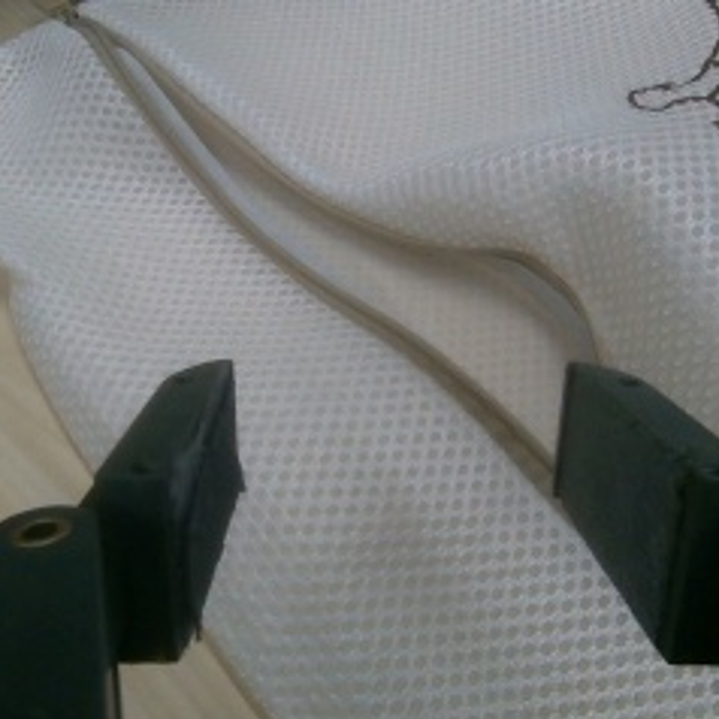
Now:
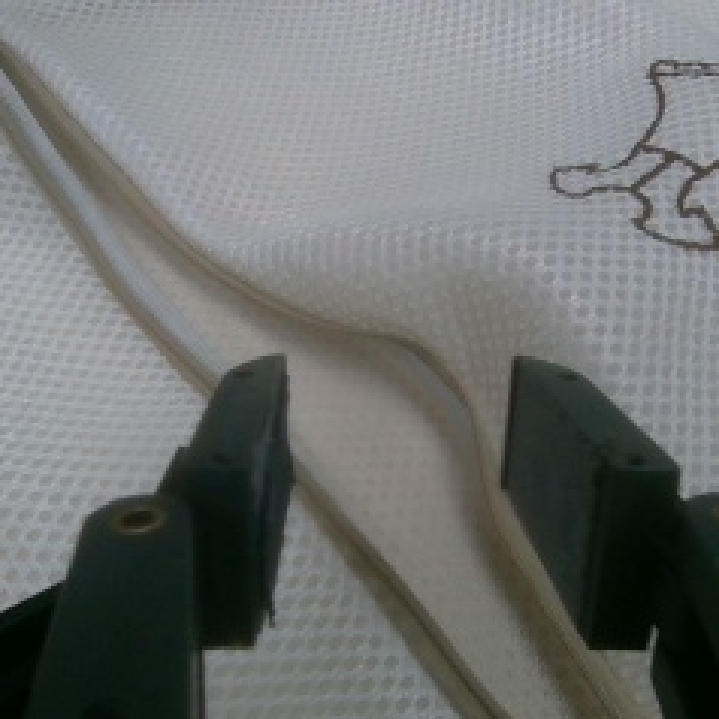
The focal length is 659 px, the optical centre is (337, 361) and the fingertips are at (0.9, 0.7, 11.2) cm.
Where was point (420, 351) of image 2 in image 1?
[528, 260]
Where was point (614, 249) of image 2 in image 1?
[701, 147]
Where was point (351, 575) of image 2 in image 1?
[496, 447]
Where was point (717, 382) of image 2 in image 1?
out of view
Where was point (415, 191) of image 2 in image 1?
[509, 127]
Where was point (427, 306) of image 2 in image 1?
[536, 216]
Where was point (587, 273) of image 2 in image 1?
[681, 169]
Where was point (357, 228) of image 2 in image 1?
[463, 156]
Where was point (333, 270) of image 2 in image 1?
[446, 195]
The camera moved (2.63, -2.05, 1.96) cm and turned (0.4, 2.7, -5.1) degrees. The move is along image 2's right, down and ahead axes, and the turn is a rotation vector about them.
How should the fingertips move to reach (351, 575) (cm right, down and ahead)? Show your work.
Same point in image 1: (496, 447)
Lens distortion: small
Without the rotation = (496, 447) rotated by (-0.4, -2.7, 5.1) degrees = (455, 463)
Disparity in y = 463 - 575 = -112 px
Pixels from centre = 463 - 361 = 102 px
Depth = (focal length * move down - pixels from centre * move ahead) / disparity = (659 * (-2.05) - 102 * 1.96) / (-112) = (-1350.95 - 199.92) / (-112) = -1550.87 / (-112) = 13.8 cm
Right of the camera = (x - centre x) * depth / focal length = (351 - 337) * 13.8 / 659 = 0.3 cm
Down from the camera = (y - centre y) * depth / focal length = (575 - 361) * 13.8 / 659 = 4.5 cm
Offset = (right, down, depth) - fingertips = (0.3, 4.5, 13.8) - (0.9, 0.7, 11.2) = (-0.6, 3.8, 2.6) cm
Is that point where the fingertips would close? no
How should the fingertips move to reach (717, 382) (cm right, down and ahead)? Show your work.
Same point in image 1: out of view, so can't triangulate
Depth ≈ 12.5 cm
Right of the camera = (x - centre x) * depth / focal length = (717 - 337) * 12.5 / 659 = 7.2 cm
Down from the camera = (y - centre y) * depth / focal length = (382 - 361) * 12.5 / 659 = 0.4 cm
Offset = (right, down, depth) - fingertips = (7.2, 0.4, 12.5) - (0.9, 0.7, 11.2) = (6.3, -0.3, 1.3) cm
Is that point where the fingertips would close? no
